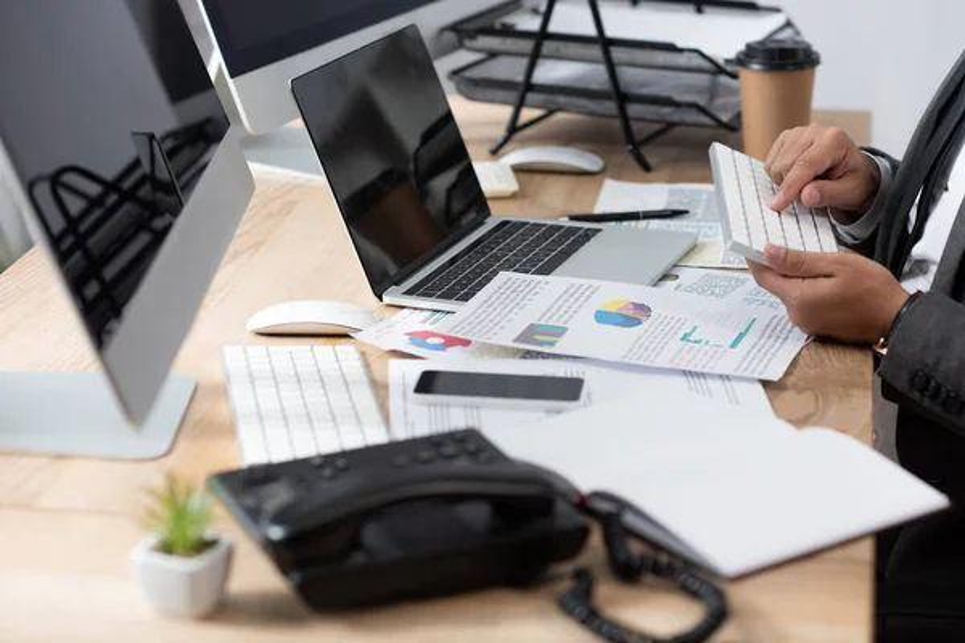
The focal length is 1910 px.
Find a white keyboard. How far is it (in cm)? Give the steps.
Pixel: (301, 401)
Edge pixels: (229, 391), (380, 412)
Span in the image = √((380 - 229)² + (412 - 391)²) = 152 px
Actual span ≈ 11.8 cm
Distance = focal length · actual span / span in the image = 1910 · 11.8 / 152 = 148.3 cm
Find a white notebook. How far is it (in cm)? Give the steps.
Pixel: (724, 479)
Edge pixels: (486, 434), (946, 505)
Span in the image = √((946 - 486)² + (505 - 434)²) = 465 px
Actual span ≈ 31.8 cm
Distance = focal length · actual span / span in the image = 1910 · 31.8 / 465 = 130.6 cm
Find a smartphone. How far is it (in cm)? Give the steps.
Pixel: (499, 389)
Edge pixels: (415, 386), (583, 393)
Span in the image = √((583 - 415)² + (393 - 386)²) = 168 px
Actual span ≈ 12.7 cm
Distance = focal length · actual span / span in the image = 1910 · 12.7 / 168 = 144.4 cm
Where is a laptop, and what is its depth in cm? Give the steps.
Pixel: (439, 190)
Edge pixels: (291, 90), (648, 283)
Span in the image = √((648 - 291)² + (283 - 90)²) = 406 px
Actual span ≈ 37.1 cm
Distance = focal length · actual span / span in the image = 1910 · 37.1 / 406 = 174.5 cm
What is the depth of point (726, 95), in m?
2.18
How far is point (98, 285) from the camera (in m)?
1.30
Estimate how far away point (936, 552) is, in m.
1.59
